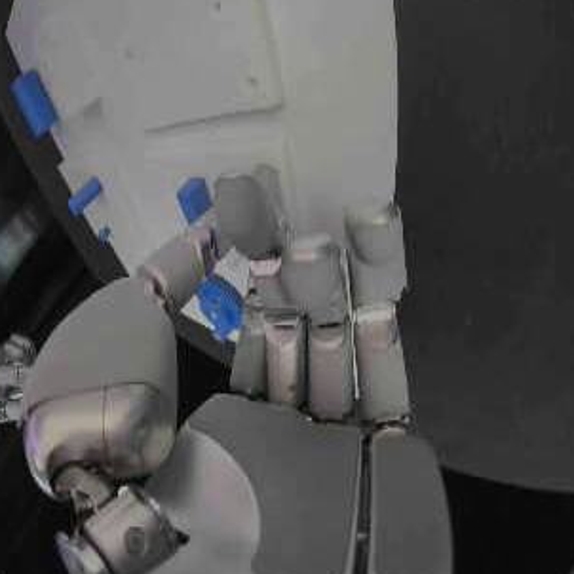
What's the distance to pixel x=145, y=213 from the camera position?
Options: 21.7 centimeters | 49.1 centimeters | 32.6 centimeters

21.7 centimeters

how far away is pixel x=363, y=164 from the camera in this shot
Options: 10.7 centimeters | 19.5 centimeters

10.7 centimeters

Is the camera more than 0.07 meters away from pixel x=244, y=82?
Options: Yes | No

Yes

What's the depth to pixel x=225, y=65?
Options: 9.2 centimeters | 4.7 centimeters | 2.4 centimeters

9.2 centimeters

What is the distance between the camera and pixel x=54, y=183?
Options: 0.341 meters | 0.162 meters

0.341 meters

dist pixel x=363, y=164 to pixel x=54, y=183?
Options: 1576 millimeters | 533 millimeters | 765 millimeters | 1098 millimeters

533 millimeters

